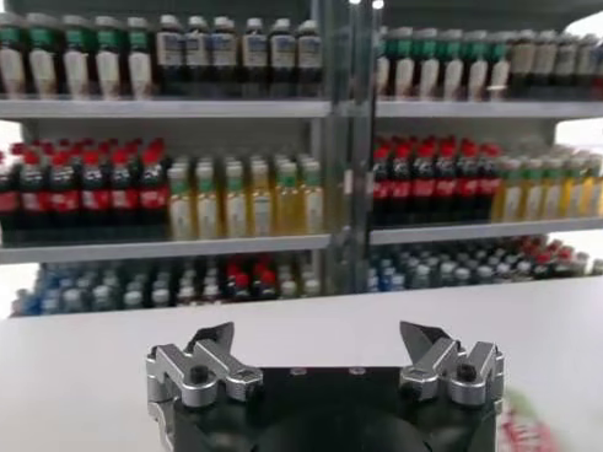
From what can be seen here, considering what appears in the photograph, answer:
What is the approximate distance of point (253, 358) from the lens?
0.47 metres

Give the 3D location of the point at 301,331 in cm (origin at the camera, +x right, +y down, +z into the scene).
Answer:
(0.0, 13.5, 52.1)

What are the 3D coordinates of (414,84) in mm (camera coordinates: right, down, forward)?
(321, -402, 1161)

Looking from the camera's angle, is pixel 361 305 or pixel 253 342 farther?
pixel 361 305

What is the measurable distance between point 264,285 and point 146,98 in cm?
58.2

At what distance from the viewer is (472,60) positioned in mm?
1167

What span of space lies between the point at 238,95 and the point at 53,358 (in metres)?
0.80

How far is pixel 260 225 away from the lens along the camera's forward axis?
111.5 cm

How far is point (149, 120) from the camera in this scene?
1.29 metres

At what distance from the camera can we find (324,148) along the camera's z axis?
3.830ft

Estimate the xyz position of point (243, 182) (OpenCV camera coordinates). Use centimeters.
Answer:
(-16.0, -12.0, 112.1)

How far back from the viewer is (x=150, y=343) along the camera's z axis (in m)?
0.49

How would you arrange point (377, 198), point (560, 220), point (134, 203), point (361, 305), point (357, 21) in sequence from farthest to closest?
point (560, 220), point (377, 198), point (134, 203), point (357, 21), point (361, 305)

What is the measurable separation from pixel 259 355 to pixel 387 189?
796 millimetres

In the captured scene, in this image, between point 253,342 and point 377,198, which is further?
point 377,198

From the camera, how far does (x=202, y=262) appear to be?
132.4cm

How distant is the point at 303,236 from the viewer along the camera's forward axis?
1131mm

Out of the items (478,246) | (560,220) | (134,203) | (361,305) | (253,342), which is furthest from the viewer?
(478,246)

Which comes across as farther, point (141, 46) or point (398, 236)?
point (398, 236)

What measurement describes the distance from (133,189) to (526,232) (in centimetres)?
115.3

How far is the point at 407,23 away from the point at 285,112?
63.8 centimetres

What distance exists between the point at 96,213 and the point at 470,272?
44.35 inches

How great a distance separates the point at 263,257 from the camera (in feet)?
4.23
